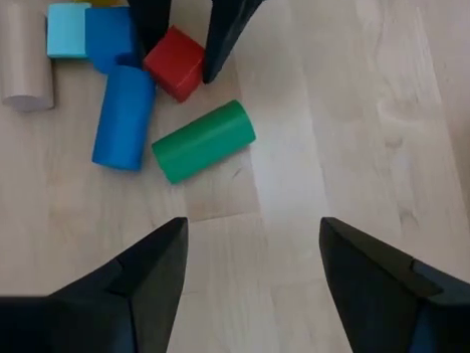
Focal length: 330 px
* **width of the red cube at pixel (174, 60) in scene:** 1.4 inches
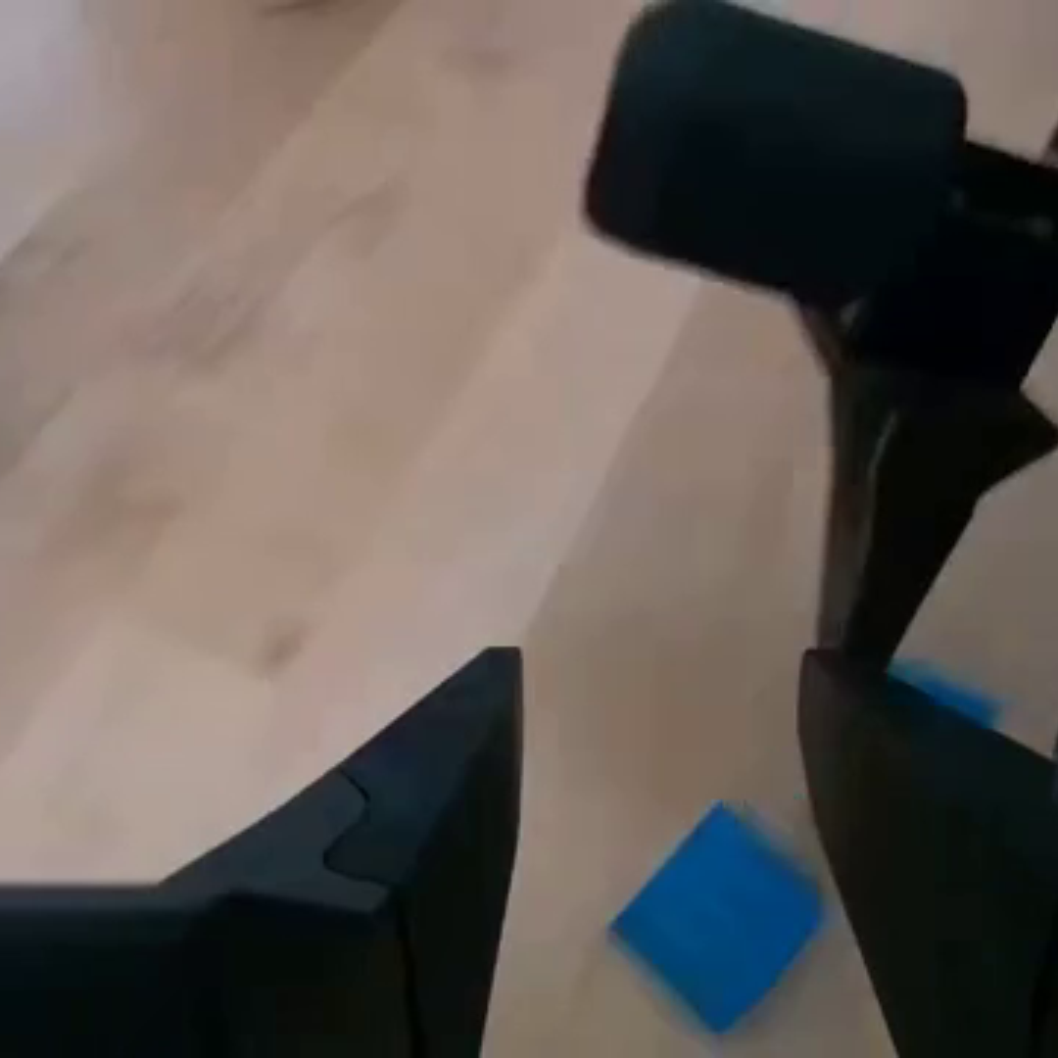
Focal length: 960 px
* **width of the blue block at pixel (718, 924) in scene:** 1.2 inches
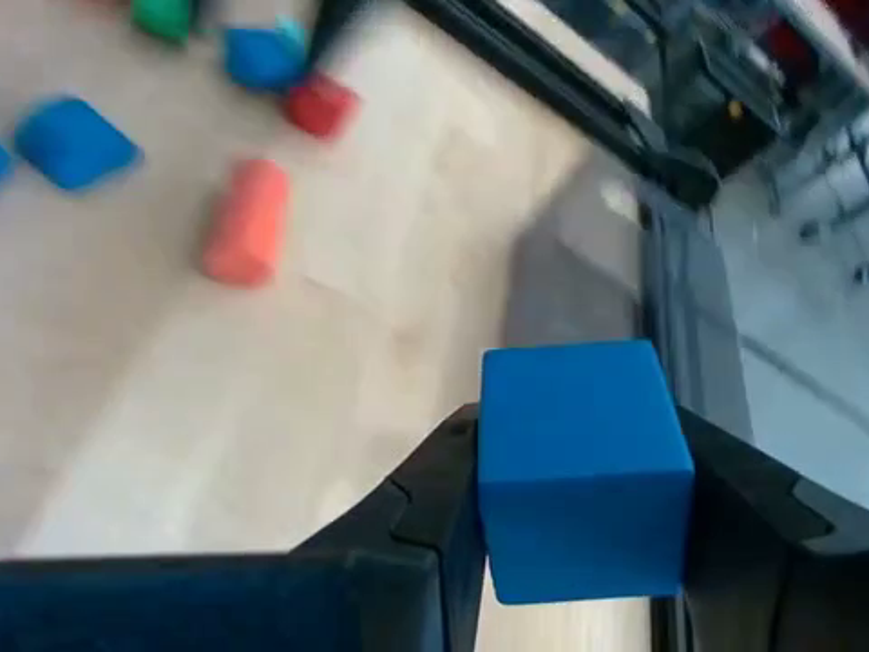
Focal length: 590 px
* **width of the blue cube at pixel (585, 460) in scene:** 1.1 inches
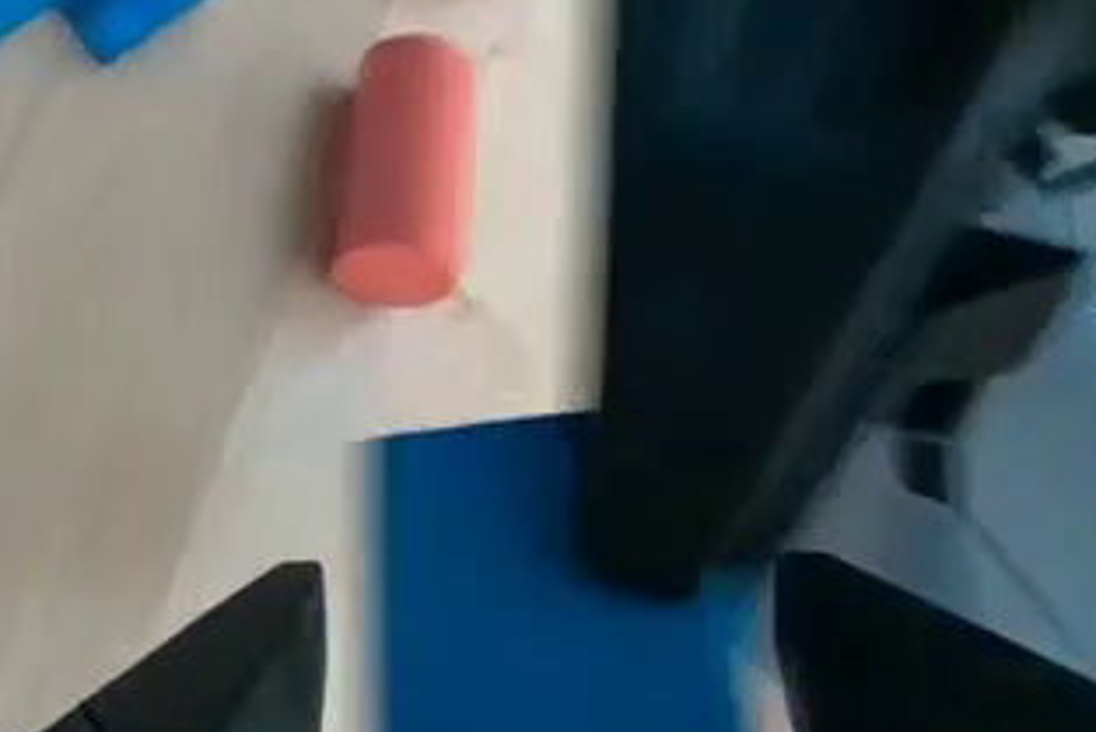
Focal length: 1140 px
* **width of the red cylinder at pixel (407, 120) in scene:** 1.3 inches
